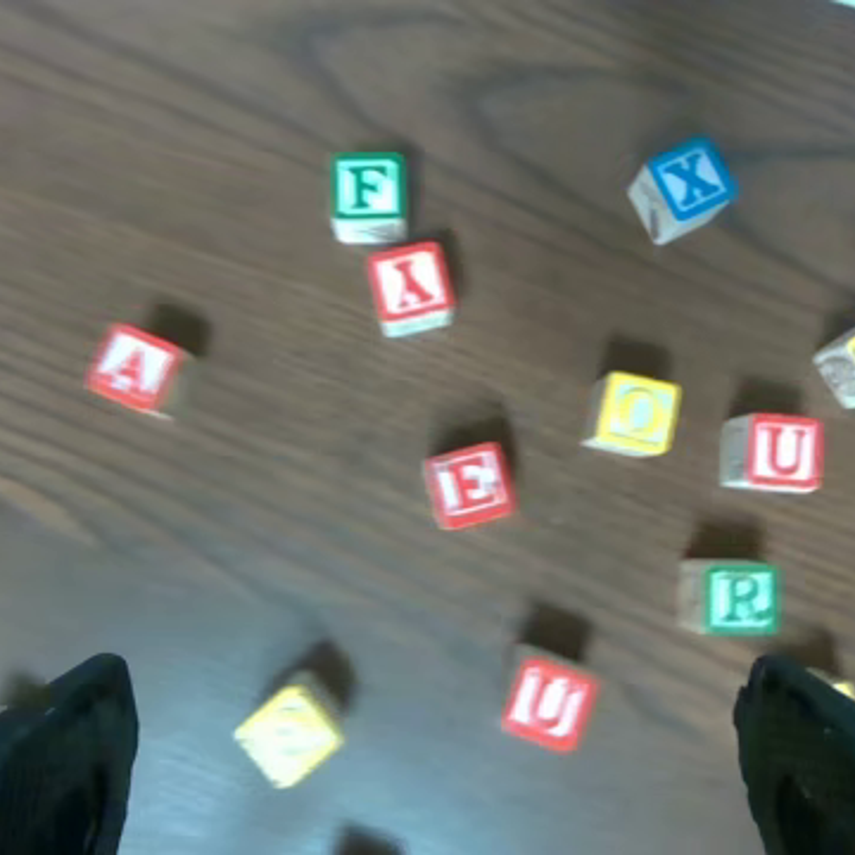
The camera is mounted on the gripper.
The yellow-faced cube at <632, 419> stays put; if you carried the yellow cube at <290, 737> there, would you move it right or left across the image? right
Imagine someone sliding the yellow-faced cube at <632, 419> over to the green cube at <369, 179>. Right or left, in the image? left
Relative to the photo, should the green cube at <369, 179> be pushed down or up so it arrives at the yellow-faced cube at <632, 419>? down
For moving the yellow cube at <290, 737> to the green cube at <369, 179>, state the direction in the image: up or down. up
